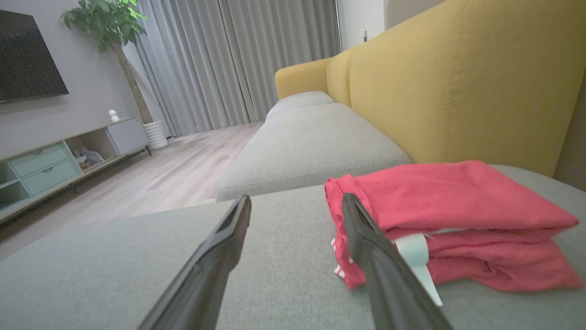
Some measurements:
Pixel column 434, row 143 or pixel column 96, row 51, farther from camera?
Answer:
pixel column 96, row 51
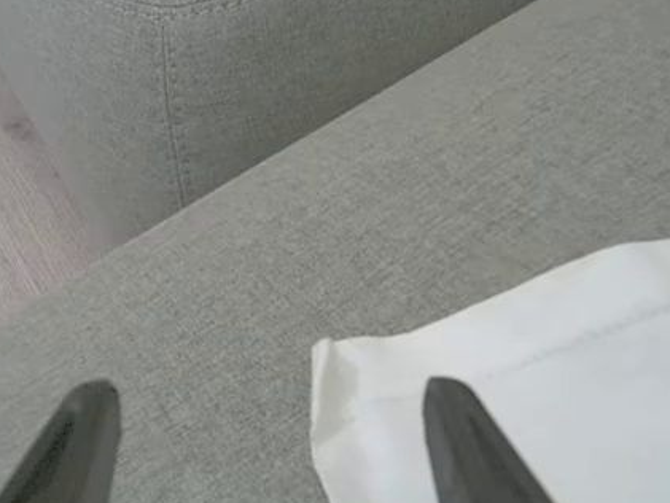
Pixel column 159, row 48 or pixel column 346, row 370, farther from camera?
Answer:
pixel column 159, row 48
